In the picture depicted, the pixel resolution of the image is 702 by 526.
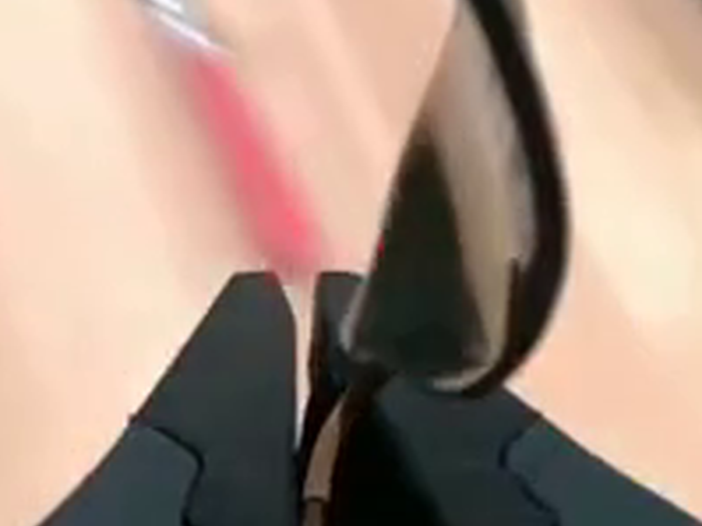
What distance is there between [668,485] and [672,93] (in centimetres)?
15.2

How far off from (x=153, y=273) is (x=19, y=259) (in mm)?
50

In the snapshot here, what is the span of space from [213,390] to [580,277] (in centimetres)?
36.5

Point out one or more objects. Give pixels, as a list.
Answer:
- spoon [470,195]

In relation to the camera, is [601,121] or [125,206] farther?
[601,121]

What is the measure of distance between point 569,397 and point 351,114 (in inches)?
5.15

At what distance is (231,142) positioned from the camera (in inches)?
17.03

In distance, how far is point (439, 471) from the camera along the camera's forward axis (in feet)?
0.236

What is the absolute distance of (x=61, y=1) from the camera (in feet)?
1.468

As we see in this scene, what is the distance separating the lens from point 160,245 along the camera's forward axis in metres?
0.417

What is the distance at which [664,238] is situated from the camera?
17.50 inches

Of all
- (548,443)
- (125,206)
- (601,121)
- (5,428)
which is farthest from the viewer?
(601,121)

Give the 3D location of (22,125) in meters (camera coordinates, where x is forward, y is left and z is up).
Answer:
(0.426, 0.127, 0.053)

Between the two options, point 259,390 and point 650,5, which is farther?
point 650,5

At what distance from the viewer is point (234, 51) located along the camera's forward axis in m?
0.449

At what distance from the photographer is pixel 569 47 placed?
46.8 centimetres

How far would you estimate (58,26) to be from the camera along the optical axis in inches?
17.46

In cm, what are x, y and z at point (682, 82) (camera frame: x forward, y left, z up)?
(47.0, -12.8, 7.2)
